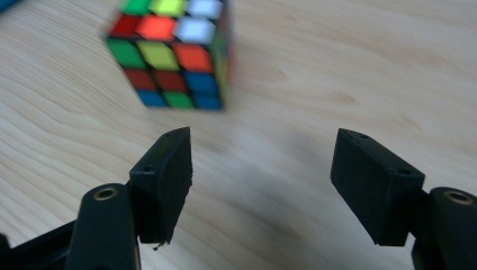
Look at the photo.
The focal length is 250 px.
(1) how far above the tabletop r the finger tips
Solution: 1.2 inches
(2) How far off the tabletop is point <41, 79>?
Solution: 0.0 inches
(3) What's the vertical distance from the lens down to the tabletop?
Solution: 5.2 inches
